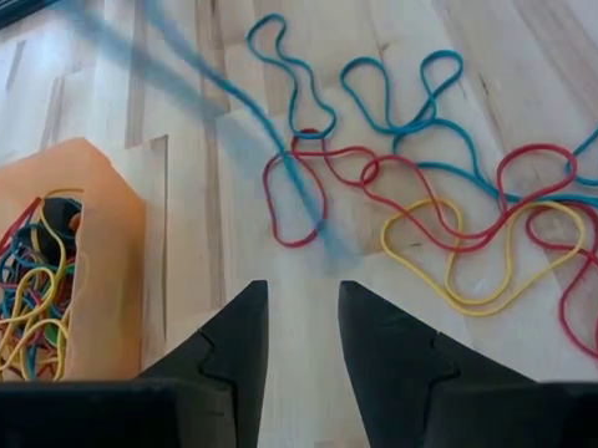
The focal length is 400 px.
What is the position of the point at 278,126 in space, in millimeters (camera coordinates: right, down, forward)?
(-16, -71, 295)

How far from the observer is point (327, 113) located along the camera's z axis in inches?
11.29

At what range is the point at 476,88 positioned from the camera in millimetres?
261

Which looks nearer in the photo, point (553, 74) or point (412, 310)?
point (412, 310)

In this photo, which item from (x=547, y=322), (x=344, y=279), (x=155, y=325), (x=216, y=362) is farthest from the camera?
(x=155, y=325)

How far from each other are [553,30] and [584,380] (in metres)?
0.206

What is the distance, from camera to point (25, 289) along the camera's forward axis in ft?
0.804

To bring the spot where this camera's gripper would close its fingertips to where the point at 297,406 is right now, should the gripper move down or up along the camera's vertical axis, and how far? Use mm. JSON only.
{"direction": "down", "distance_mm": 77}

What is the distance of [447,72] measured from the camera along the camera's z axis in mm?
272

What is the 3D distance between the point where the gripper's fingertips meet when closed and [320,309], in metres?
0.125

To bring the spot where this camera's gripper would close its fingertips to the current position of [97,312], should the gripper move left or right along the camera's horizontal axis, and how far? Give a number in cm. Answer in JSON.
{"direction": "left", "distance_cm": 11.5}

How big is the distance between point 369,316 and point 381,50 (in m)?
0.261

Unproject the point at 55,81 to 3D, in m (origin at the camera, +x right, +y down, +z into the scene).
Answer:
(-0.259, -0.152, 0.408)

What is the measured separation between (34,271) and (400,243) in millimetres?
228

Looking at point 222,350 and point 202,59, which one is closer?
point 222,350

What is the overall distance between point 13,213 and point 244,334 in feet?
1.026

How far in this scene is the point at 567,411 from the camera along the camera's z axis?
0.037 metres

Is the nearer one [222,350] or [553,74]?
[222,350]

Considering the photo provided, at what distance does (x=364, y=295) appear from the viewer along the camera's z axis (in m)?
0.096

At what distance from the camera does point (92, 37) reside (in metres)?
0.421

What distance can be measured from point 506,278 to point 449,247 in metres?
0.031

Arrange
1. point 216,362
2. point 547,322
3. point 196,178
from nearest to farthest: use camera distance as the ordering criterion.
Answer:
point 216,362 < point 547,322 < point 196,178

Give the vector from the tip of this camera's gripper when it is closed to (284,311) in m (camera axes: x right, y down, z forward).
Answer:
(-0.010, 0.032, 0.127)

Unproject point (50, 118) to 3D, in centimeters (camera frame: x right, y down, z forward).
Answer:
(-25.0, -10.6, 38.5)

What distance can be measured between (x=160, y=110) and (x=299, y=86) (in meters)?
0.126

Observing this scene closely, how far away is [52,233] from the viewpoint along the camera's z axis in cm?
26.1

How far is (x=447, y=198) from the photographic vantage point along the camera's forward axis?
23.7cm
